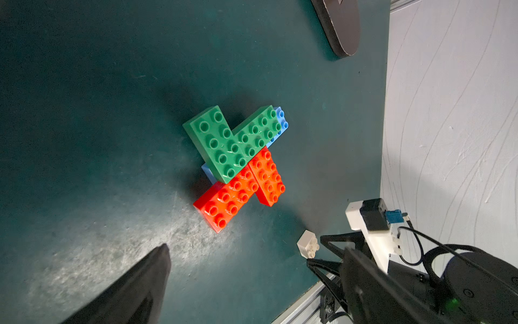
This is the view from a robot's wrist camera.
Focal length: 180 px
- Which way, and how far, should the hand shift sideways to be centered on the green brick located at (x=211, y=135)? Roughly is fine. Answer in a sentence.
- The sideways correction needed to align the end effector with the green brick located at (x=211, y=135) is 4 cm left.
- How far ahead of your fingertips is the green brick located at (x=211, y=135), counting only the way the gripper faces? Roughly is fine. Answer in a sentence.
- The approach depth from the fingertips to the green brick located at (x=211, y=135) is about 9 cm.
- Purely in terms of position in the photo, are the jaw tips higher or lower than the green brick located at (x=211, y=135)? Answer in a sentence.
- In the photo, the jaw tips appear lower than the green brick located at (x=211, y=135).
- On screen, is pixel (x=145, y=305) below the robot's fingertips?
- Yes.
